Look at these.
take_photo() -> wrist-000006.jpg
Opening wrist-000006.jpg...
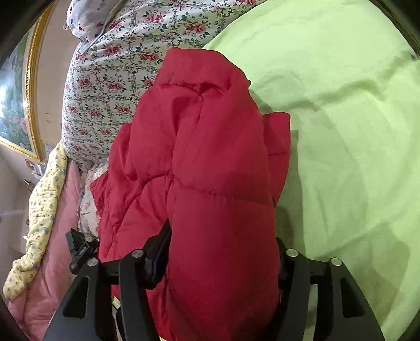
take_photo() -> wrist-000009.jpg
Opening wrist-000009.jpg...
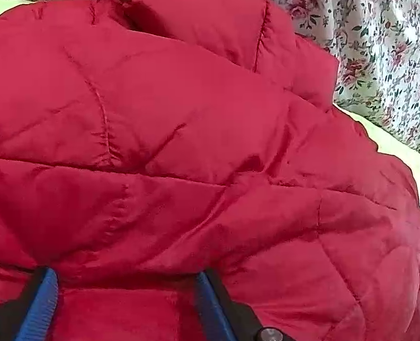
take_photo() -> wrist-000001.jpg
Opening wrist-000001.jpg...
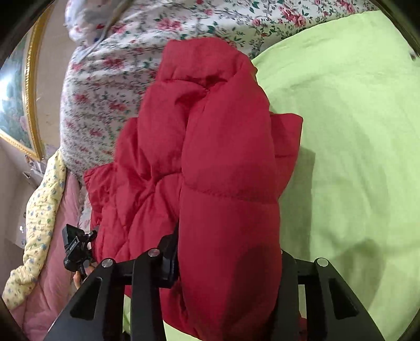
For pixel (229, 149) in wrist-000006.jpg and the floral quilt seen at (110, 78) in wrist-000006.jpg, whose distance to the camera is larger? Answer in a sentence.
Seen from the camera, of pixel (229, 149) in wrist-000006.jpg and the floral quilt seen at (110, 78) in wrist-000006.jpg the further one is the floral quilt seen at (110, 78) in wrist-000006.jpg.
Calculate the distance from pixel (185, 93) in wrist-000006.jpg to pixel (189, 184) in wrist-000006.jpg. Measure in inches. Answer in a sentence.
A string stretched from pixel (185, 93) in wrist-000006.jpg to pixel (189, 184) in wrist-000006.jpg would measure 3.3 in.
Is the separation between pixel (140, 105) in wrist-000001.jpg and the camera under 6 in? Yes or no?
no
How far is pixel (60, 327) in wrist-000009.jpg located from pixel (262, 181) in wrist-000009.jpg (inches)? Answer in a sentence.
Pixel (262, 181) in wrist-000009.jpg lies at a distance from pixel (60, 327) in wrist-000009.jpg of about 3.8 in.
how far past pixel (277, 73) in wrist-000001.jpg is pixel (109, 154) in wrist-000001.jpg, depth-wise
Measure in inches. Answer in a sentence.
Measured from the camera, pixel (109, 154) in wrist-000001.jpg sits behind pixel (277, 73) in wrist-000001.jpg by 11.8 in.
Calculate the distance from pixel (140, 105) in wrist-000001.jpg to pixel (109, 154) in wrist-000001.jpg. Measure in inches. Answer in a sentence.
Taking depth into account, pixel (140, 105) in wrist-000001.jpg and pixel (109, 154) in wrist-000001.jpg are 10.4 in apart.
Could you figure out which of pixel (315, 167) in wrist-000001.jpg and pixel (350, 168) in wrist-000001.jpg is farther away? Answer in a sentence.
Of pixel (315, 167) in wrist-000001.jpg and pixel (350, 168) in wrist-000001.jpg, the one farther from the camera is pixel (315, 167) in wrist-000001.jpg.
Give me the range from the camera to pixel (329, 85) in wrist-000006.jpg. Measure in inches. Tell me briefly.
The depth of pixel (329, 85) in wrist-000006.jpg is 4.0 in.
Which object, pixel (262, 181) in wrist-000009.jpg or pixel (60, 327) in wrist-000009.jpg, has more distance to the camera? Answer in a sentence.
Of pixel (262, 181) in wrist-000009.jpg and pixel (60, 327) in wrist-000009.jpg, the more distant from the viewpoint is pixel (262, 181) in wrist-000009.jpg.
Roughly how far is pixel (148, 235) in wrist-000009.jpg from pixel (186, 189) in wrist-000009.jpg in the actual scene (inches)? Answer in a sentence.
Taking depth into account, pixel (148, 235) in wrist-000009.jpg and pixel (186, 189) in wrist-000009.jpg are 0.8 in apart.
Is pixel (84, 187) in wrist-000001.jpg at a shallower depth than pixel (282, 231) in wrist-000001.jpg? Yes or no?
no
